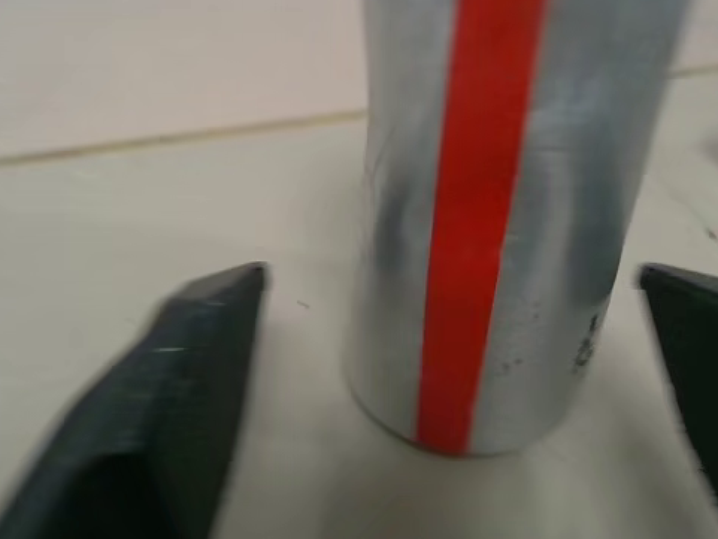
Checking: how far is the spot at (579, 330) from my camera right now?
around 3.9 inches

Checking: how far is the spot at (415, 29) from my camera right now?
around 2.8 inches

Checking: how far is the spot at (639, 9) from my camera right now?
around 2.6 inches

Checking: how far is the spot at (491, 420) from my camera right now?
around 4.2 inches

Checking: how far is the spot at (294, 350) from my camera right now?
around 5.3 inches

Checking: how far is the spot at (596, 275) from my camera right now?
around 3.6 inches

